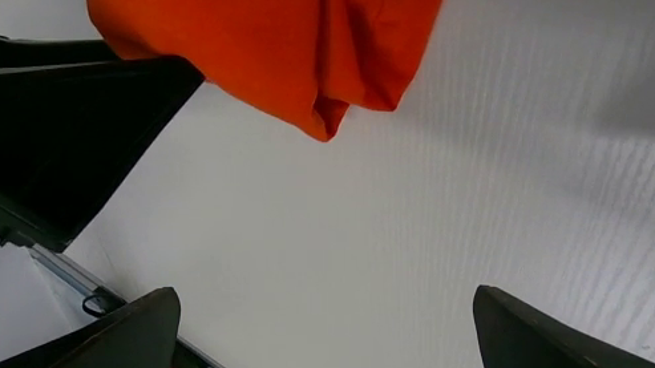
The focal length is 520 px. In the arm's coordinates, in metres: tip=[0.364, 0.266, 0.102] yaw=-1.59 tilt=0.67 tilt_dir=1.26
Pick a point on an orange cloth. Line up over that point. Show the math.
Orange cloth: at (303, 9)
Where the gripper would land: (465, 162)
Error right in the picture ≈ -0.056 m
Error up in the picture ≈ 0.055 m
Picture right, in the arm's axes = (cos(yaw), sin(yaw)) = (cos(-1.59), sin(-1.59)) = (-0.019, -1.000)
Picture up, in the arm's axes = (-sin(yaw), cos(yaw)) = (1.000, -0.019)
Move = error right × picture right + error up × picture up = -0.056 × (-0.019, -1.000) + 0.055 × (1.000, -0.019) = (0.056, 0.055) m
Target = tip + move = (0.364, 0.266) + (0.056, 0.055) = (0.420, 0.321) m
Length of the move = √(0.056² + 0.055²) = 0.078 m
Lined up before the move (within 0.02 m)? 0.078 ≥ 0.02, so no
